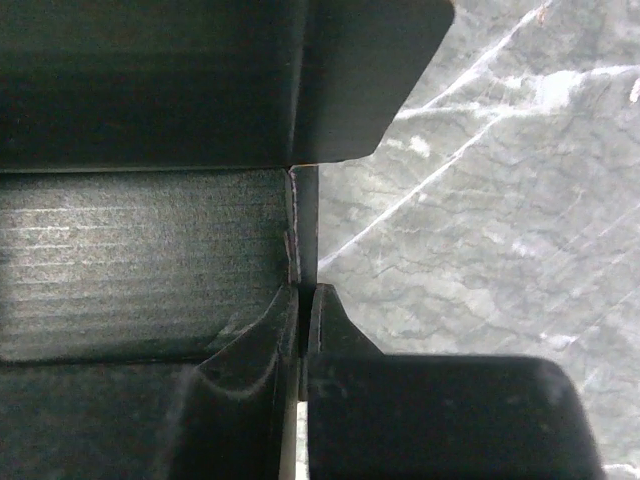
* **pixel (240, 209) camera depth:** 15.1 centimeters
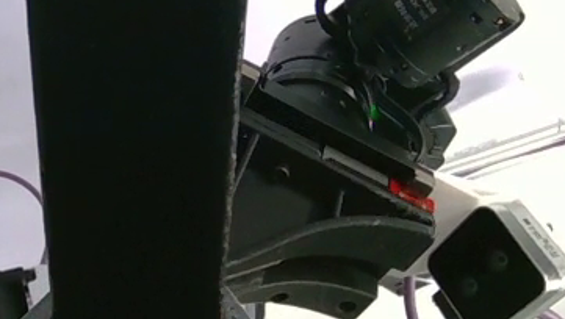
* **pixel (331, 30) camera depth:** 34.2 centimeters
